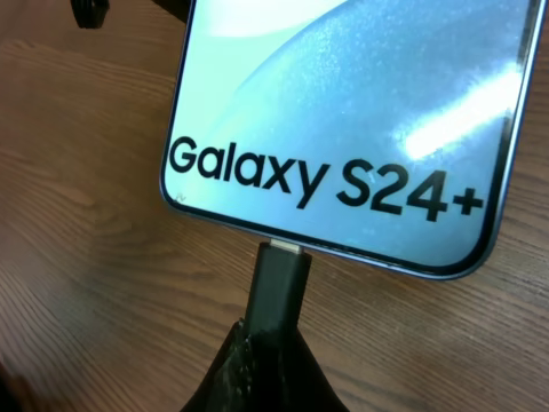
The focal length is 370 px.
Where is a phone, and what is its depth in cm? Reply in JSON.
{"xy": [350, 97], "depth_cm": 7.3}
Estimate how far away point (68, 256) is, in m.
0.397
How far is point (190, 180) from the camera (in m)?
0.088
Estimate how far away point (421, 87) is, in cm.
6.8
